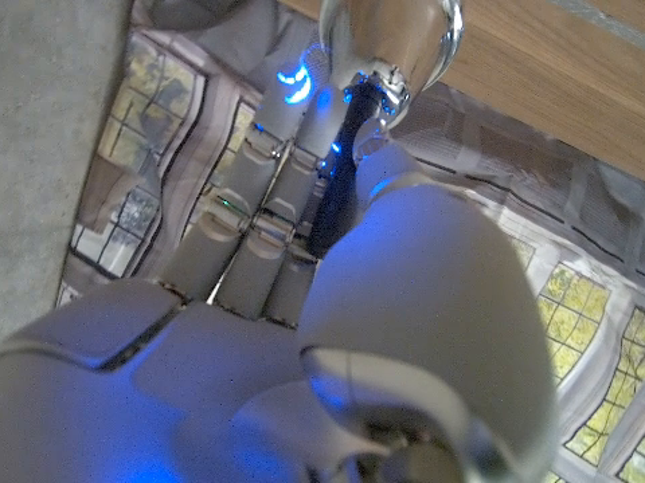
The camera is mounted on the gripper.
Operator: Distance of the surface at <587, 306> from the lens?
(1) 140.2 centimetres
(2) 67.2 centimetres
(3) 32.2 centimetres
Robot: (2) 67.2 centimetres
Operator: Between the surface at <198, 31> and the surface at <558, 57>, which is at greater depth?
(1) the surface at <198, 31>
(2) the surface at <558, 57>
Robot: (1) the surface at <198, 31>
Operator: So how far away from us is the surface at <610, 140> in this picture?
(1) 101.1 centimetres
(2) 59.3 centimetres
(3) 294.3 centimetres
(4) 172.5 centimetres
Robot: (2) 59.3 centimetres
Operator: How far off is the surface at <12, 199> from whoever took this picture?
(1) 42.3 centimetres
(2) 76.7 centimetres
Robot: (1) 42.3 centimetres
